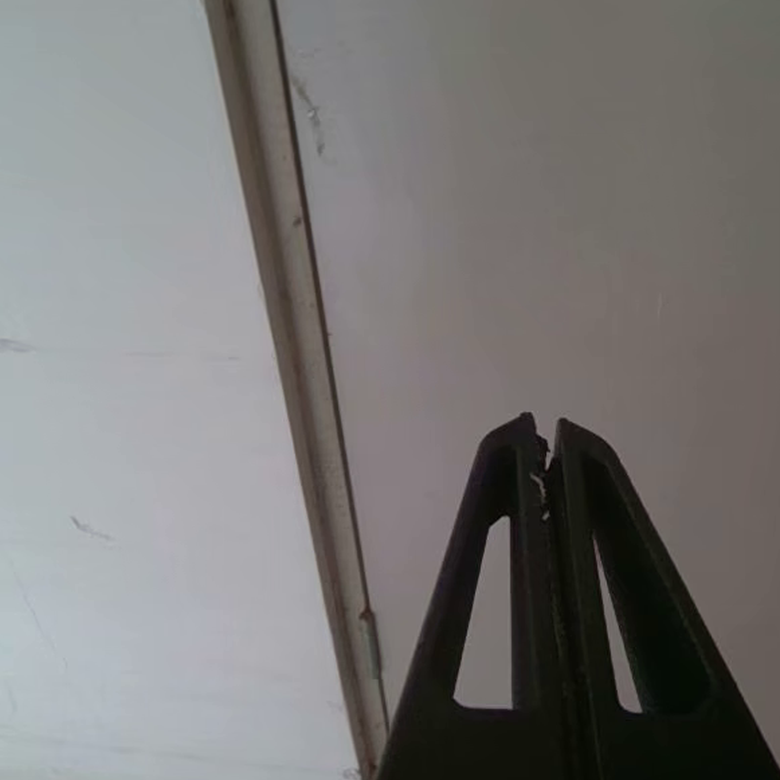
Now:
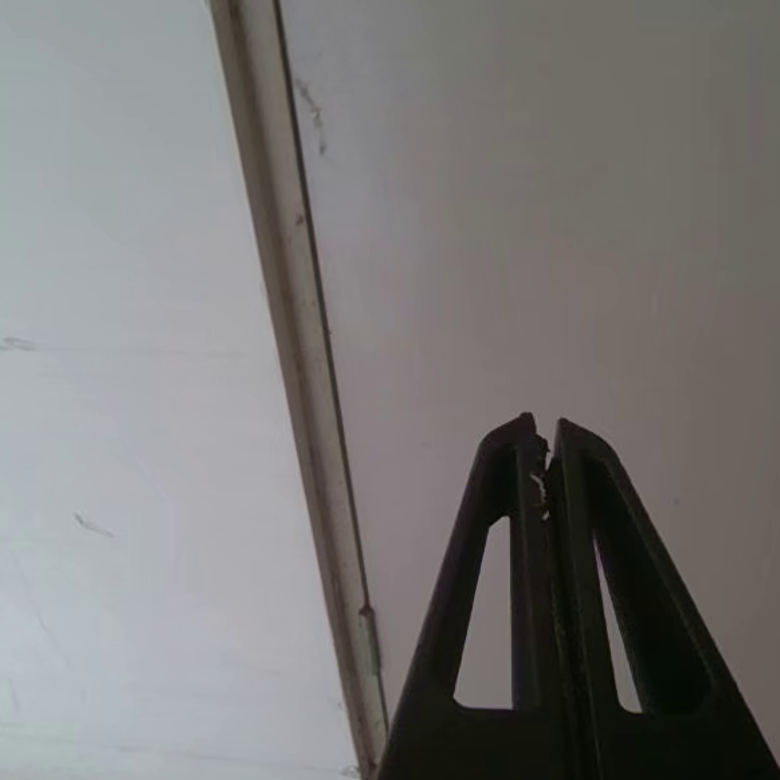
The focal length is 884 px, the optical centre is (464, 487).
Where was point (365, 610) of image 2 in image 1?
[366, 614]
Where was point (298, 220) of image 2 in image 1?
[296, 221]
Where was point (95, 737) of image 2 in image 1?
[94, 739]
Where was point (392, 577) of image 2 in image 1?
[392, 581]
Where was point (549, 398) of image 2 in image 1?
[548, 398]
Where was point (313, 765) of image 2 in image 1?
[313, 767]
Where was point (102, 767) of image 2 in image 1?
[101, 768]
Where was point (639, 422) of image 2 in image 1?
[643, 425]
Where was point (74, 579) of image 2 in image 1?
[71, 582]
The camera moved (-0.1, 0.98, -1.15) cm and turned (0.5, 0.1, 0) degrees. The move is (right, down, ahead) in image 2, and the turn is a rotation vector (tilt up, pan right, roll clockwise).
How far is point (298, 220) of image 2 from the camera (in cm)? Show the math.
In image 1: (296, 221)
Lens distortion: small
With the camera's turn undone = (296, 221) rotated by (-0.5, -0.1, 0) degrees = (295, 229)
Shift in y = 229 − 220 = 9 px, too small to triangulate
Depth ≈ 67.3 cm
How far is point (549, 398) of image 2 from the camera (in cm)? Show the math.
In image 1: (548, 398)
Lens distortion: small
With the camera's turn undone = (548, 398) rotated by (-0.5, -0.1, 0) degrees = (546, 406)
Shift in y = 406 − 398 = 8 px, too small to triangulate
Depth ≈ 73.8 cm
